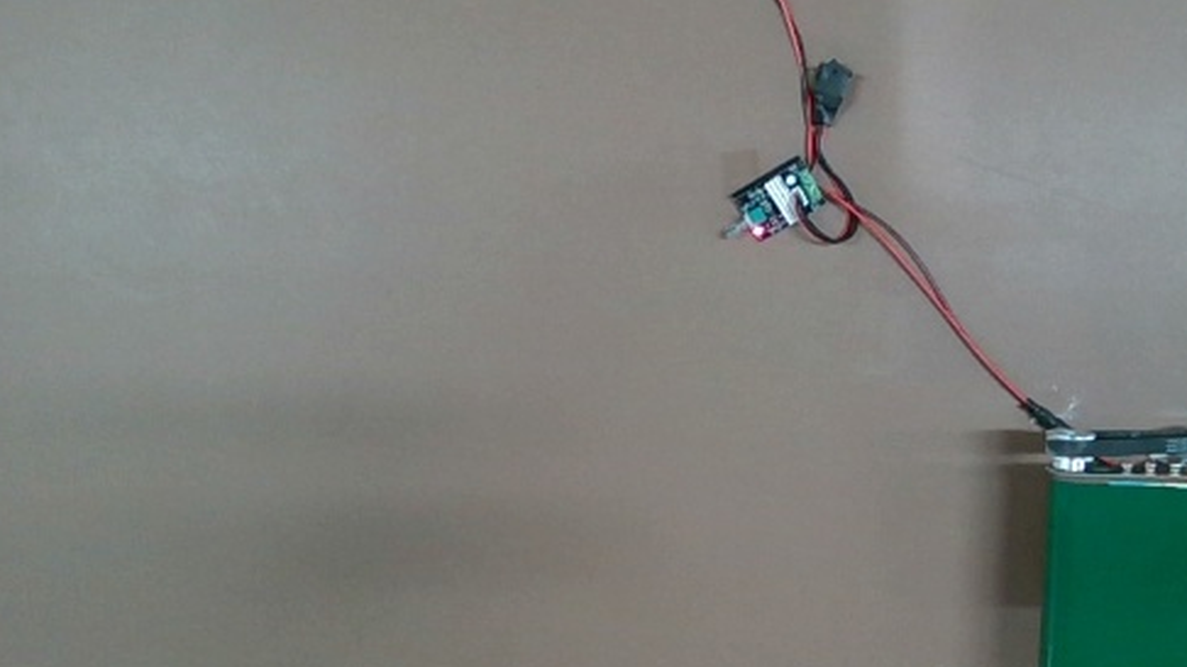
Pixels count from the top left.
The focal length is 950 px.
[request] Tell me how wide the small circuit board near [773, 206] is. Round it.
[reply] The estimated width of the small circuit board near [773, 206] is 0.04 m.
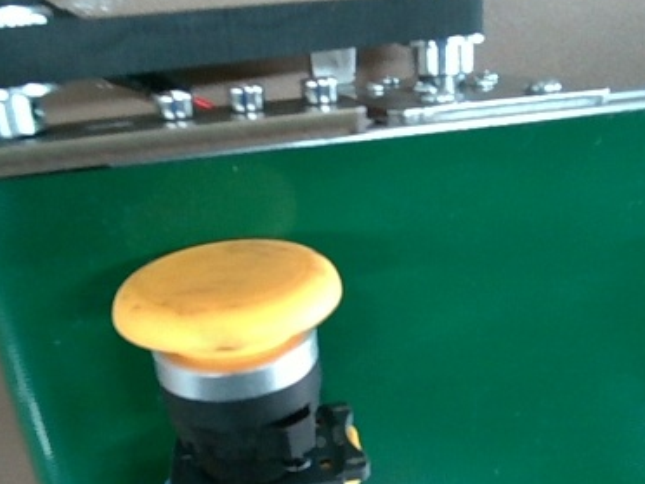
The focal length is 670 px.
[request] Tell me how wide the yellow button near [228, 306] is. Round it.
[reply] The estimated width of the yellow button near [228, 306] is 0.04 m.
